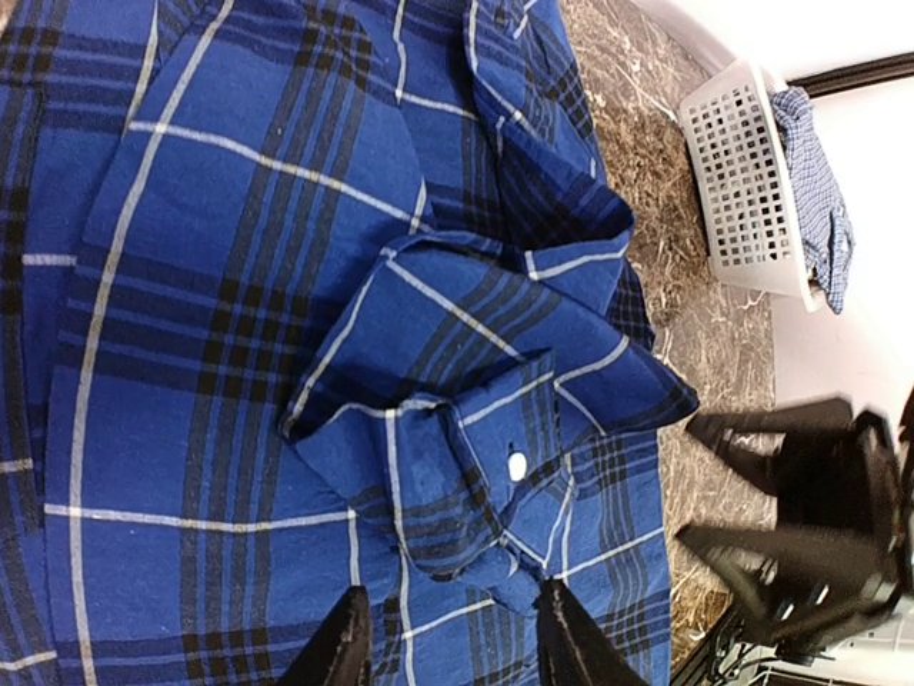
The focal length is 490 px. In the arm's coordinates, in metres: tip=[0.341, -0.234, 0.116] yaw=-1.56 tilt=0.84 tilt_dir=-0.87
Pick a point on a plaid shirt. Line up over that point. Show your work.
Plaid shirt: at (350, 289)
Going straight down, the gripper lands at: (289, 515)
Offset right in the image: about 0.022 m
Offset up in the image: about 0.081 m
Image right, in the arm's axes = (cos(yaw), sin(yaw)) = (cos(-1.56), sin(-1.56)) = (0.011, -1.000)
Image up, in the arm's axes = (-sin(yaw), cos(yaw)) = (1.000, 0.011)
Move = offset right * image right + offset up * image up = 0.022 * (0.011, -1.000) + 0.081 * (1.000, 0.011) = (0.081, -0.021) m
New position = tip + move = (0.341, -0.234) + (0.081, -0.021) = (0.422, -0.255) m
Distance to move = sqrt(0.081^2 + (-0.021)^2) = 0.084 m
Lined up already (within 0.02 m)? 0.084 >= 0.02, so no
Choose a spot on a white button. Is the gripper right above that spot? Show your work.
White button: at (516, 460)
Going straight down, the gripper lands at: (289, 515)
Offset right in the image: about 0.101 m
Offset up in the image: about 0.011 m
Image right, in the arm's axes = (cos(yaw), sin(yaw)) = (cos(-1.56), sin(-1.56)) = (0.011, -1.000)
Image up, in the arm's axes = (-sin(yaw), cos(yaw)) = (1.000, 0.011)
Move = offset right * image right + offset up * image up = 0.101 * (0.011, -1.000) + 0.011 * (1.000, 0.011) = (0.012, -0.101) m
New position = tip + move = (0.341, -0.234) + (0.012, -0.101) = (0.353, -0.335) m
Distance to move = sqrt(0.012^2 + (-0.101)^2) = 0.102 m
Lined up (within 0.02 m)? 0.102 >= 0.02, so no
